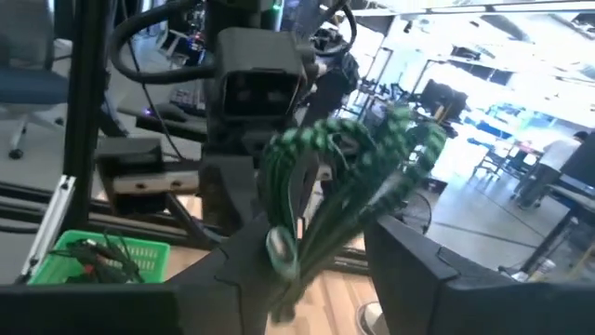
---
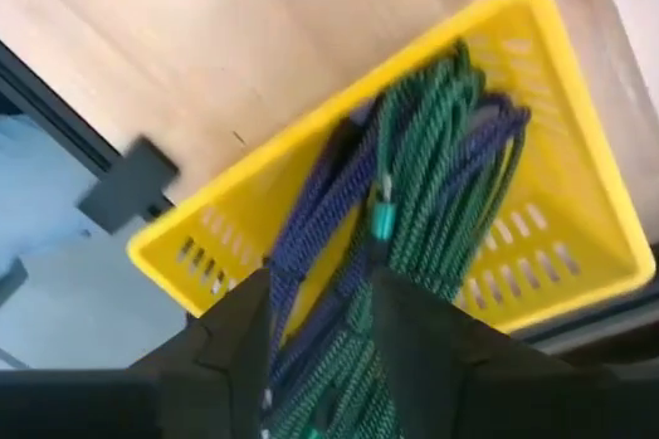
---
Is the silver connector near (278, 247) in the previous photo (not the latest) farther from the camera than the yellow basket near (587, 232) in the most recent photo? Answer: Nope
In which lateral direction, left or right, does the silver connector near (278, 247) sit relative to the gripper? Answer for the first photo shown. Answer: left
